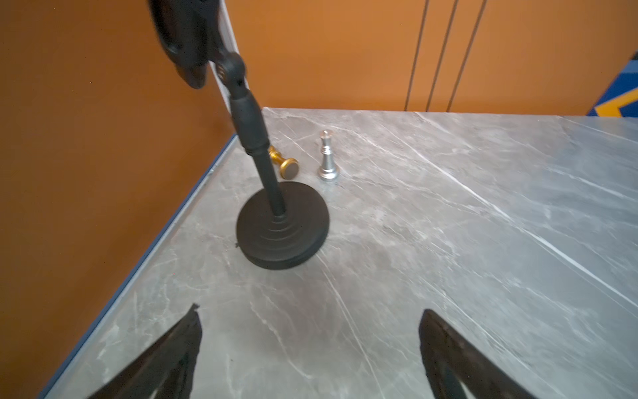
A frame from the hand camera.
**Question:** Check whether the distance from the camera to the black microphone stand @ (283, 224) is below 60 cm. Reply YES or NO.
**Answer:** YES

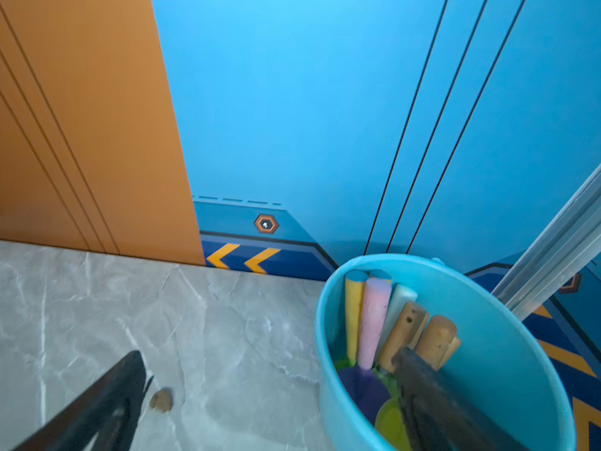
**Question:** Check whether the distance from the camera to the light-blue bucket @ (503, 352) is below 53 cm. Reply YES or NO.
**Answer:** YES

